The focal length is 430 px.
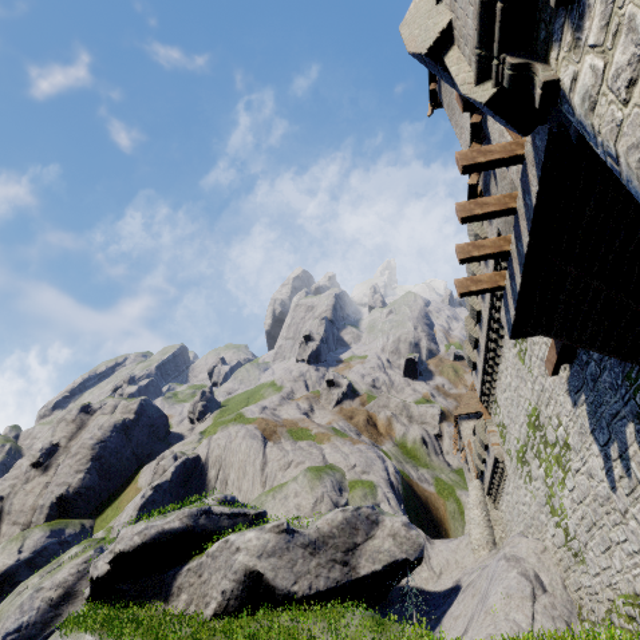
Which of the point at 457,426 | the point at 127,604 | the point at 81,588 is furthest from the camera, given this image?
the point at 457,426

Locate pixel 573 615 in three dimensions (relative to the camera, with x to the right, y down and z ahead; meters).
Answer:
(11.28, 12.92, 19.05)

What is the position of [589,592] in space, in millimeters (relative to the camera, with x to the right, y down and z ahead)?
(10713, 10668, 16903)

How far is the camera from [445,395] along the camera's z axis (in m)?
77.6

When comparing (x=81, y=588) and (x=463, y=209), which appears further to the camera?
(x=81, y=588)

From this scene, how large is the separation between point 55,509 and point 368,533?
47.2m

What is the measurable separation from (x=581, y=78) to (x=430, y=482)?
56.9 m

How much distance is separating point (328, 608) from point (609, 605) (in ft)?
46.9

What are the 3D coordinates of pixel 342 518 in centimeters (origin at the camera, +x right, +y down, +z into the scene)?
(162, 1257, 2855)

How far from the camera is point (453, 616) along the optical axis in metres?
27.8

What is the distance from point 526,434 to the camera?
21907 mm

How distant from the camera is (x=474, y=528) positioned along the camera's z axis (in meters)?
35.3

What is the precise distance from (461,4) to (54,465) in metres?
73.4

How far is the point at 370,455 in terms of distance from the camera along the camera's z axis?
167ft

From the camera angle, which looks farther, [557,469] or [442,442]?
[442,442]

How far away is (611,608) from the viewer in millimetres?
14649

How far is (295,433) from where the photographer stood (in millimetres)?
58380

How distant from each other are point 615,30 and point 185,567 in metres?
29.9

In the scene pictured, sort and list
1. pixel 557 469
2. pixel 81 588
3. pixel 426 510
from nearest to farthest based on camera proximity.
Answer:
1. pixel 557 469
2. pixel 81 588
3. pixel 426 510

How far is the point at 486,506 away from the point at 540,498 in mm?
16130

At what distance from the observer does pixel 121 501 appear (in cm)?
6139

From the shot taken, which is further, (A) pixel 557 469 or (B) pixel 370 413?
(B) pixel 370 413

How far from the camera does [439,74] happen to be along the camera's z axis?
7014 mm
